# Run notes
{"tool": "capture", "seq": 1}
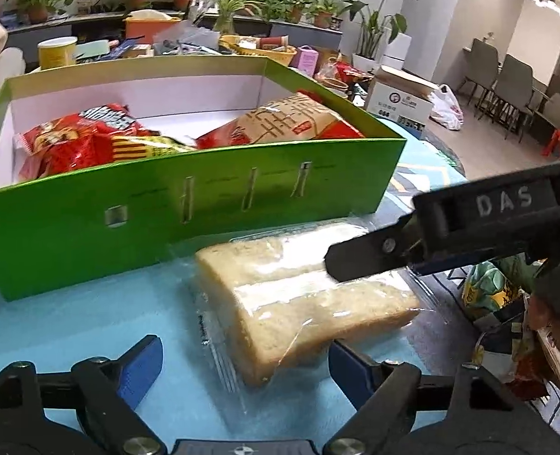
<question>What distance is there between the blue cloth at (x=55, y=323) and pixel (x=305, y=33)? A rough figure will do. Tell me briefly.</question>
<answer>About 272 cm.</answer>
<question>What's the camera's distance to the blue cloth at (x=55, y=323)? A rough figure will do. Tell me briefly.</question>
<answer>The camera is 14 cm from the blue cloth at (x=55, y=323).</answer>
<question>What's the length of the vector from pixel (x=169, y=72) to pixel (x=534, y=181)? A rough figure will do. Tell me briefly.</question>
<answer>Around 32 cm.</answer>
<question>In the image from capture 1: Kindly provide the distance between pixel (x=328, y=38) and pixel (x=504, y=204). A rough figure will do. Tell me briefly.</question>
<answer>roughly 284 cm</answer>
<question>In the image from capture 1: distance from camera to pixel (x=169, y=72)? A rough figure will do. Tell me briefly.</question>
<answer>Maybe 32 cm.</answer>
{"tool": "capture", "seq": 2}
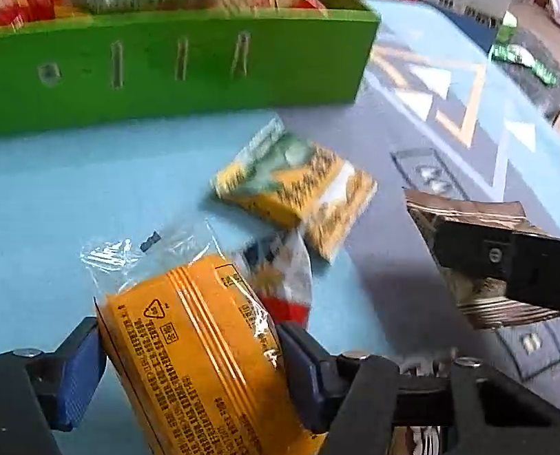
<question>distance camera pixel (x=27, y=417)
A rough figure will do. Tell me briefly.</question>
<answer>Roughly 7 cm.</answer>
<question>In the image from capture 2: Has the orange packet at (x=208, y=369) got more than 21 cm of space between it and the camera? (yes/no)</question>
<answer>no</answer>
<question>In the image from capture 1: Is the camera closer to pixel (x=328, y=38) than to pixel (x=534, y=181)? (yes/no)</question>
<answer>no</answer>
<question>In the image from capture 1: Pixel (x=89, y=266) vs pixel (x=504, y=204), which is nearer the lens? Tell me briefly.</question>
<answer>Pixel (x=504, y=204) is in front.</answer>
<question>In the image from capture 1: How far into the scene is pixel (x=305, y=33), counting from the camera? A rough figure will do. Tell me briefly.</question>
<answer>Estimated at 238 cm.</answer>
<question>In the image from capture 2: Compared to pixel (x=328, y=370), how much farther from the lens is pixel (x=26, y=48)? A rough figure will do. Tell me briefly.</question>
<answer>12 cm behind.</answer>
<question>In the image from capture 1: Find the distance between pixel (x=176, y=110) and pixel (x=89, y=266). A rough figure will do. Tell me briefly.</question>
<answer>I get 23 cm.</answer>
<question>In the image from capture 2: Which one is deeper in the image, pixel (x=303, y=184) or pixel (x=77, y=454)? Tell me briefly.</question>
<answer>Probably pixel (x=303, y=184).</answer>
